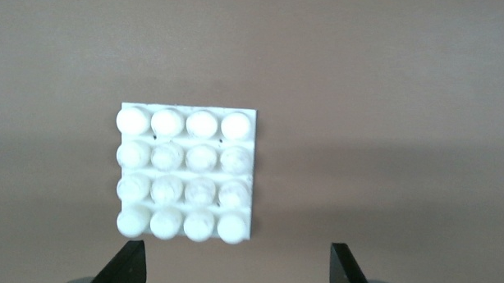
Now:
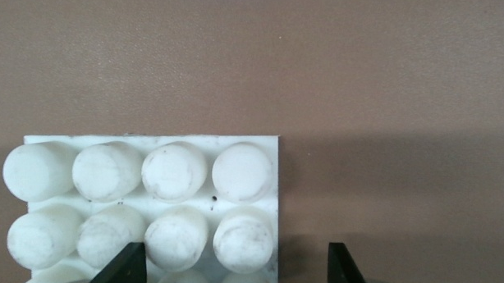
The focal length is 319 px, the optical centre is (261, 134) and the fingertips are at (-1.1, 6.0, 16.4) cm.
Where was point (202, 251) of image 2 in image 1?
[214, 165]
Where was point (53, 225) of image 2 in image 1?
[140, 148]
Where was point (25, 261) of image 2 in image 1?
[126, 165]
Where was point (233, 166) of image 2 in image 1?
[231, 123]
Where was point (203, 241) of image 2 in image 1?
[215, 160]
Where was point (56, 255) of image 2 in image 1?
[141, 163]
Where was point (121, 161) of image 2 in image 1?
[176, 117]
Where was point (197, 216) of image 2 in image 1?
[211, 149]
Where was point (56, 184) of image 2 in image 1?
[142, 128]
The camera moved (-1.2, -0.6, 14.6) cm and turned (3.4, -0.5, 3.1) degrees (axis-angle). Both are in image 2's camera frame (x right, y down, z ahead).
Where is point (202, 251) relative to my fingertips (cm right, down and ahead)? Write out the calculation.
Same point in image 1: (214, 165)
Lens distortion: small
Without the rotation = (214, 165) rotated by (-3.4, 0.5, -3.1) degrees = (219, 187)
Disparity in y = 187 - 251 = -64 px
Pixels from centre = 187 - 134 = 53 px
Depth = (focal length * move down - pixels from centre * move ahead) / disparity = (319 * (-0.6) - 53 * 14.6) / (-64) = (-191.4 - 773.8) / (-64) = -965.2 / (-64) = 15.1 cm
Right of the camera = (x - centre x) * depth / focal length = (202 - 261) * 15.1 / 319 = -2.8 cm
Down from the camera = (y - centre y) * depth / focal length = (251 - 134) * 15.1 / 319 = 5.5 cm
From the fingertips = (right, down, depth) - fingertips = (-2.8, 5.5, 15.1) - (-1.1, 6.0, 16.4) = (-1.7, -0.5, -1.3) cm
If I closed now, would that point be between the fingertips? yes
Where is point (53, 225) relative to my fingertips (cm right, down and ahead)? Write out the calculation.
Same point in image 1: (140, 148)
Lens distortion: small
Without the rotation = (140, 148) rotated by (-3.4, 0.5, -3.1) degrees = (144, 173)
Disparity in x = 144 - 53 = 91 px
Pixels from centre = 144 - 261 = -117 px
Depth = (focal length * move right - pixels from centre * move ahead) / disparity = (319 * (-1.2) - (-117) * 14.6) / 91 = (-382.8 - (-1708.2)) / 91 = 1325.4 / 91 = 14.6 cm
Right of the camera = (x - centre x) * depth / focal length = (53 - 261) * 14.6 / 319 = -9.5 cm
Down from the camera = (y - centre y) * depth / focal length = (225 - 134) * 14.6 / 319 = 4.2 cm
From the fingertips = (right, down, depth) - fingertips = (-9.5, 4.2, 14.6) - (-1.1, 6.0, 16.4) = (-8.4, -1.8, -1.8) cm
If I closed now, would that point be between the fingertips? no
